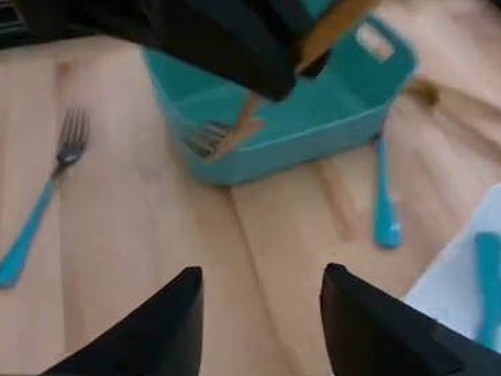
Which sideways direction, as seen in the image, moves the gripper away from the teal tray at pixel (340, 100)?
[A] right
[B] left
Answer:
[B]
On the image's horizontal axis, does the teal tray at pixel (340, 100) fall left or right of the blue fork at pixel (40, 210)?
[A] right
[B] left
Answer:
[A]
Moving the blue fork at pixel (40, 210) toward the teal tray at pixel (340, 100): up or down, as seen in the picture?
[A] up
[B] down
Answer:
[A]
